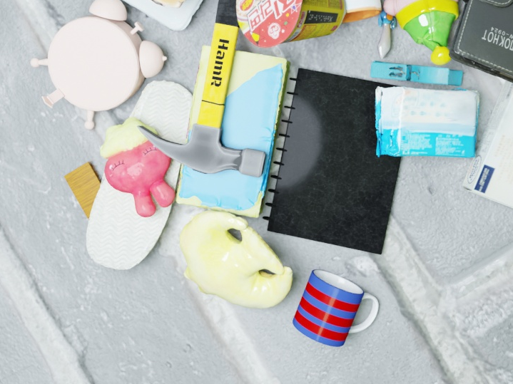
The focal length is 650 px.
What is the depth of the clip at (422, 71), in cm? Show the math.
Opposite edges: (370, 69), (462, 78)
Actual size ≈ 12.1 cm
Apparent size = √((462 - 370)² + (78 - 69)²) = 92 px
Depth = focal length · actual size / apparent size = 650 · 12.1 / 92 = 85.5 cm
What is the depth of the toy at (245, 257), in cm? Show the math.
Opposite edges: (189, 220), (275, 306)
Actual size ≈ 16.4 cm
Apparent size = √((275 - 189)² + (306 - 220)²) = 122 px
Depth = focal length · actual size / apparent size = 650 · 16.4 / 122 = 87.4 cm
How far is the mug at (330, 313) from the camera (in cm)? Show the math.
Opposite edges: (302, 294), (373, 321)
Actual size ≈ 10.4 cm
Apparent size = √((373 - 302)² + (321 - 294)²) = 76 px
Depth = focal length · actual size / apparent size = 650 · 10.4 / 76 = 88.9 cm
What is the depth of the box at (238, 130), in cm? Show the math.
Opposite edges: (245, 51), (216, 210)
Actual size ≈ 22.2 cm
Apparent size = √((245 - 216)² + (210 - 51)²) = 162 px
Depth = focal length · actual size / apparent size = 650 · 22.2 / 162 = 89.1 cm
